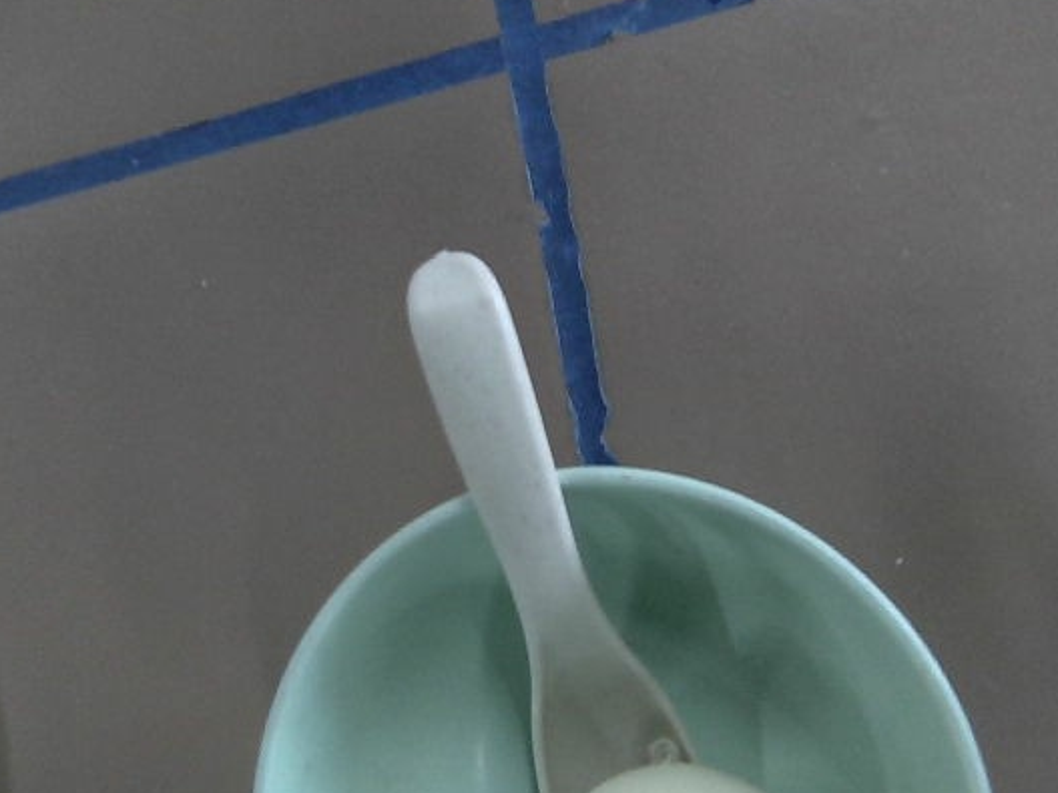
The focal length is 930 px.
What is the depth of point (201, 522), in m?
0.250
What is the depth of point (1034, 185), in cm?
21.4
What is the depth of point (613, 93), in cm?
23.5
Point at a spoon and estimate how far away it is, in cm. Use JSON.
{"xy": [605, 719], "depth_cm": 20.1}
